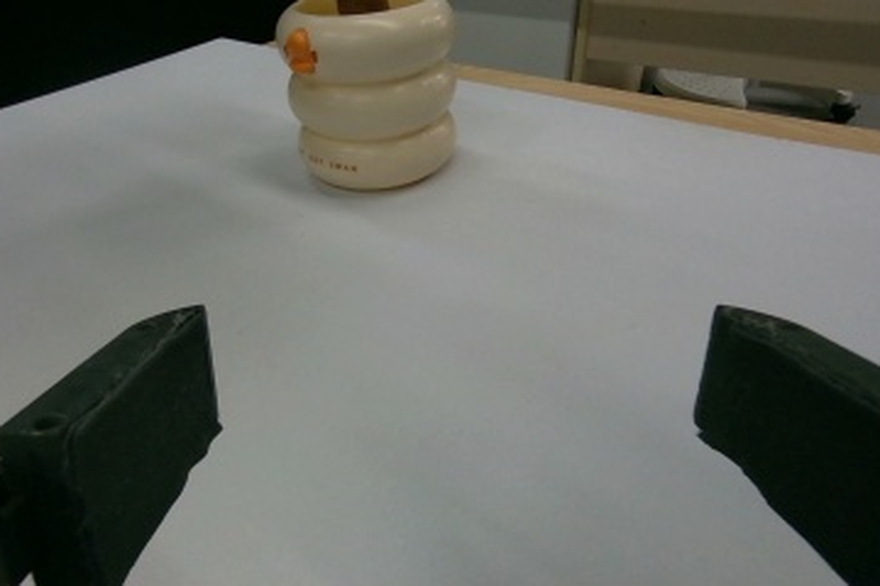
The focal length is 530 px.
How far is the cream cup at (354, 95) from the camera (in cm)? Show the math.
Physical size ≈ 9.5 cm
Edges: (289, 95), (453, 95)
Apparent size = 453 - 289 = 164 px
Depth = focal length * physical size / apparent size = 530 * 9.5 / 164 = 30.7 cm
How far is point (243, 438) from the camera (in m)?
0.195
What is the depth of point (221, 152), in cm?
39.3
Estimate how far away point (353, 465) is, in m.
0.182
